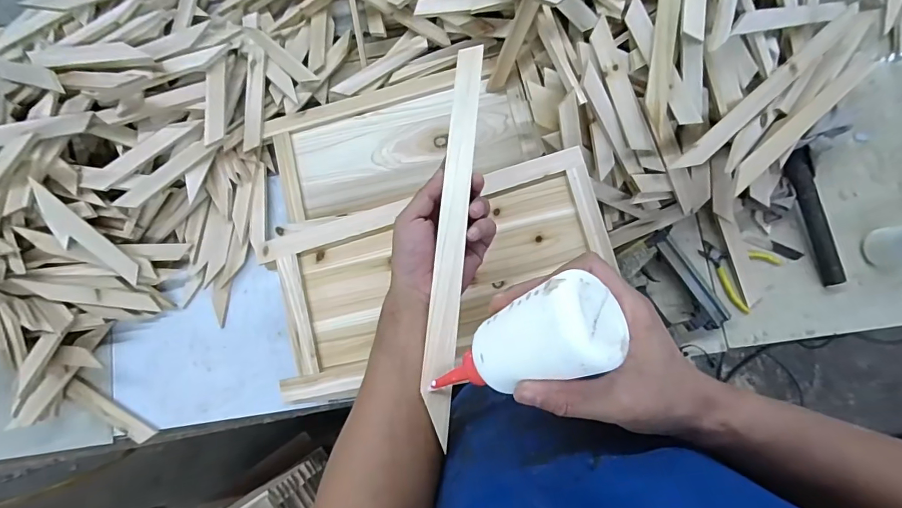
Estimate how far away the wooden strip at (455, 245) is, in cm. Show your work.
Endpoints: (473, 45), (434, 430)
Actual span ≈ 37.1 cm
Span in pixels = √((473 - 434)² + (430 - 45)²) = 387 px
Focal length ≈ 440 px
Distance = focal length × actual span / span in pixels = 440 × 37.1 / 387 = 42.2 cm
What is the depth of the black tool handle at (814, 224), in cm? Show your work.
Endpoints: (793, 150), (833, 285)
Actual span ≈ 22.2 cm
Span in pixels = √((833 - 793)² + (285 - 150)²) = 141 px
Distance = focal length × actual span / span in pixels = 440 × 22.2 / 141 = 69.3 cm
